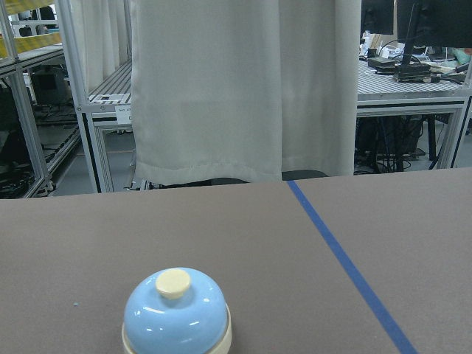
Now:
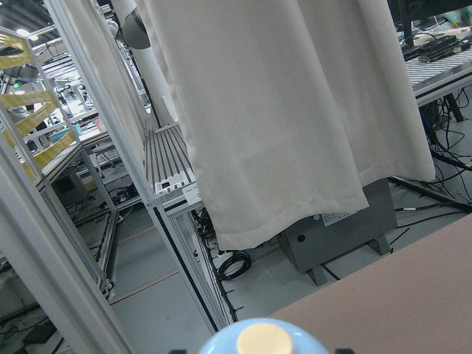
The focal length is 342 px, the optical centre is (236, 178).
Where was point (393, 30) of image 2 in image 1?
[357, 30]
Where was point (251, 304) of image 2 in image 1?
hidden
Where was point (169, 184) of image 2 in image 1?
[108, 98]
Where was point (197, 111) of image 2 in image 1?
[150, 37]
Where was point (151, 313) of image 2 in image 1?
hidden
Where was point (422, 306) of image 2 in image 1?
[175, 222]
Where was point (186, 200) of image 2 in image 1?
[116, 118]
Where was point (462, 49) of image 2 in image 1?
[432, 80]
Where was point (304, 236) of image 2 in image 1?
hidden
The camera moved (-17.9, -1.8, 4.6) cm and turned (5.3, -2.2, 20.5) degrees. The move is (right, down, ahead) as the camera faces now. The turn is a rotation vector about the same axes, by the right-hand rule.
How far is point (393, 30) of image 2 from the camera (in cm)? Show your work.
Match in image 1: (357, 30)
Lens distortion: small
With the camera's turn undone = (357, 30) rotated by (-5.3, 2.2, -20.5) degrees = (314, 30)
Disparity in x = 314 - 393 = -79 px
Pixels from centre = 314 - 236 = 78 px
Depth = (focal length · move right - pixels from centre · move ahead) / disparity = (342 · (-17.9) - 78 · 4.6) / (-79) = (-6121.8 - 358.8) / (-79) = -6480.6 / (-79) = 82.0 cm
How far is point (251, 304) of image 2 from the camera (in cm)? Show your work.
Match in image 1: hidden, so can't triangulate
Depth by eye ≈ 143.9 cm
